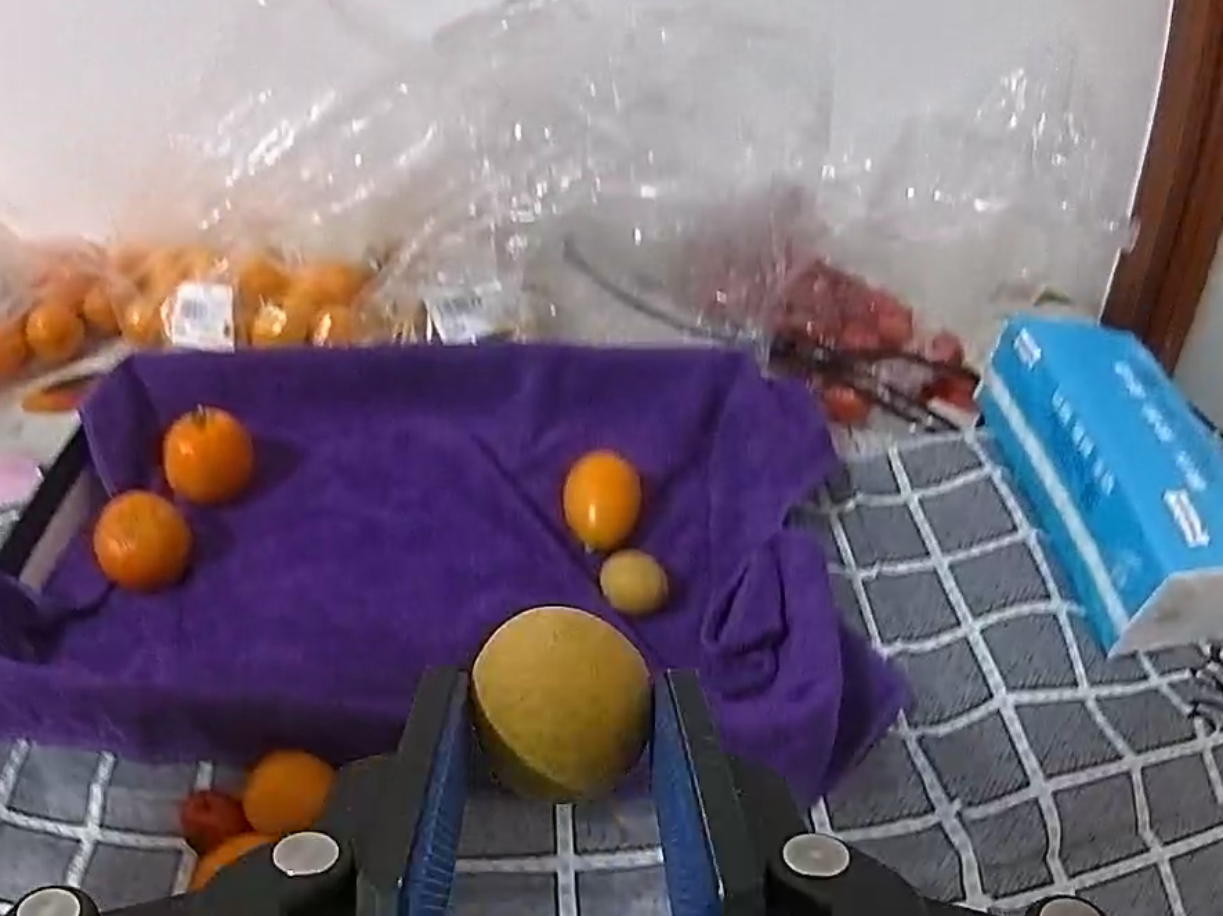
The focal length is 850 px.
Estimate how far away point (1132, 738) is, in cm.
25.3
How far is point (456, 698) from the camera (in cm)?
10.3
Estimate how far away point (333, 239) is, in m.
0.462
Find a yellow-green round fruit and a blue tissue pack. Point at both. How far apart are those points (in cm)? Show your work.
Yellow-green round fruit: at (560, 702), depth ≈ 10.4 cm
Blue tissue pack: at (1126, 478), depth ≈ 28.2 cm
Gap in the image plane ≈ 22.3 cm
Depth gap = 28.2 - 10.4 = 17.8 cm
Total distance = √(gap in the image plane² + depth gap²) = √(22.3² + 17.8²) = 28.5 cm
